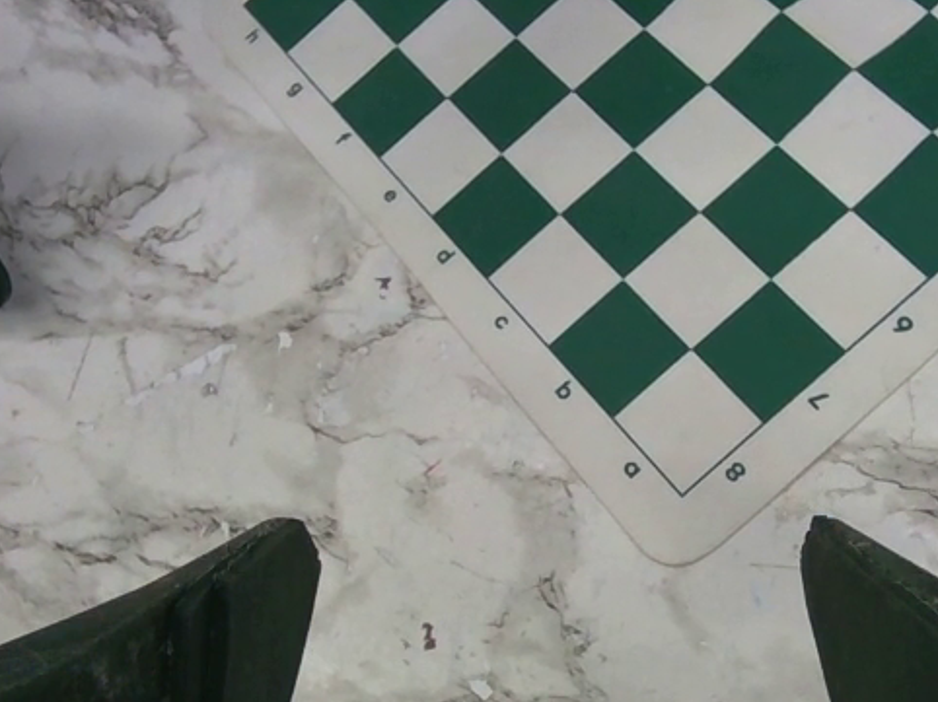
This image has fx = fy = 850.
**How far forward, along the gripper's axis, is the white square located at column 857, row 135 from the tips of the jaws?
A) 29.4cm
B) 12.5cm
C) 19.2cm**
C)

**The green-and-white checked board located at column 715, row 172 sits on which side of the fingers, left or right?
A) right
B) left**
A)

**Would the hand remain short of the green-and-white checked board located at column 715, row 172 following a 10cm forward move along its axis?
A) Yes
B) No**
A)

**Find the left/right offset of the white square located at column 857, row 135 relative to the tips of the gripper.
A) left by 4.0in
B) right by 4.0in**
B)

